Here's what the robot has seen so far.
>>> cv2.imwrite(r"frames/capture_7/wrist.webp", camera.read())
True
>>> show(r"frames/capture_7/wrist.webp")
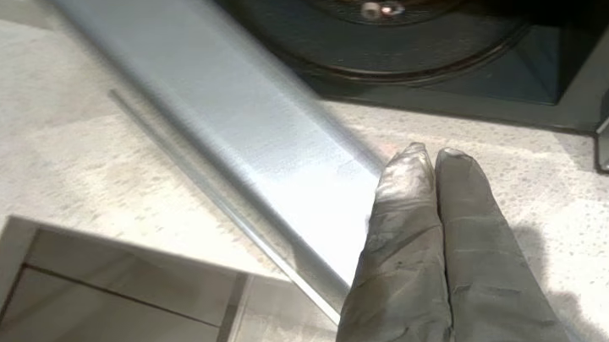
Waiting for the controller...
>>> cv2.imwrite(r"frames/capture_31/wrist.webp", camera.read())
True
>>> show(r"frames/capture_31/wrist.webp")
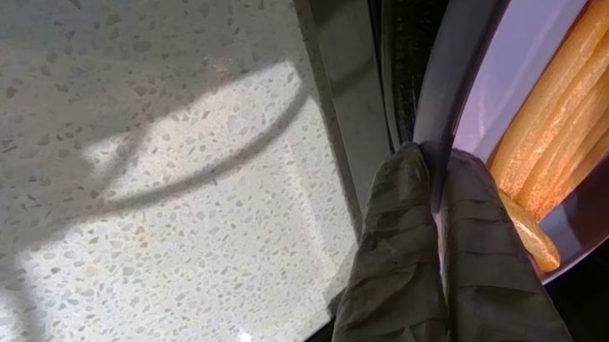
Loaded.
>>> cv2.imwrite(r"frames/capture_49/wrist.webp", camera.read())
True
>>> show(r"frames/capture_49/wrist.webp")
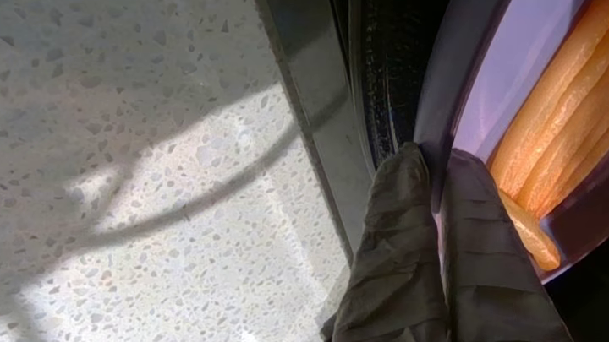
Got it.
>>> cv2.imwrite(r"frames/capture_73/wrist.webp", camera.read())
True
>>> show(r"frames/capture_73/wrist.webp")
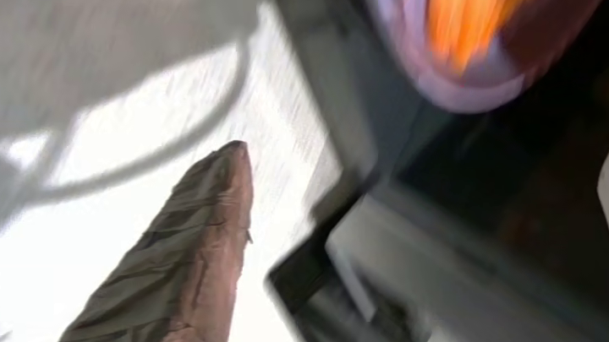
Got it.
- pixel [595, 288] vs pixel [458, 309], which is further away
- pixel [458, 309]
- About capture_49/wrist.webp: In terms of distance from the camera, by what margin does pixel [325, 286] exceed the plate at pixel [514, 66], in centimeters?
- 13.5 cm
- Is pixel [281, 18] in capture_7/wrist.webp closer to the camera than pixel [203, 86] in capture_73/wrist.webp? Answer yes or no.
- no
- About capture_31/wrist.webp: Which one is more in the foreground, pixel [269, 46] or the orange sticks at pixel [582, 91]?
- the orange sticks at pixel [582, 91]
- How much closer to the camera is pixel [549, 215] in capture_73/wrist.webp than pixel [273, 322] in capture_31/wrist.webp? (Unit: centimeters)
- 6.8 cm
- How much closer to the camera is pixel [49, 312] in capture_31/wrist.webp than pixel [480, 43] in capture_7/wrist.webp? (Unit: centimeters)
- 20.5 cm
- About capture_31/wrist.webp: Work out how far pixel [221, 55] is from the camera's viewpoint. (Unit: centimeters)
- 19.1 cm
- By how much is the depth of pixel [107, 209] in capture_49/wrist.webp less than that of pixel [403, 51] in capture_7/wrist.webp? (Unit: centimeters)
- 23.3 cm
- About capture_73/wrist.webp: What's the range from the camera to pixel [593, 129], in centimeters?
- 25.1 cm
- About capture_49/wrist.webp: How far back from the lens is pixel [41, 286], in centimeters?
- 18.2 cm
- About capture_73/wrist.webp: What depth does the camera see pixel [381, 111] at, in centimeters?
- 23.8 cm
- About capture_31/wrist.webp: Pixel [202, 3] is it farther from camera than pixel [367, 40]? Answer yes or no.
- yes
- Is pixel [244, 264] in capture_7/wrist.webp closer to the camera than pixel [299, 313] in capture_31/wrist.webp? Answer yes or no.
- no
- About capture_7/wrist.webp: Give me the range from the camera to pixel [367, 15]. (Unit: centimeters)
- 43.2 cm
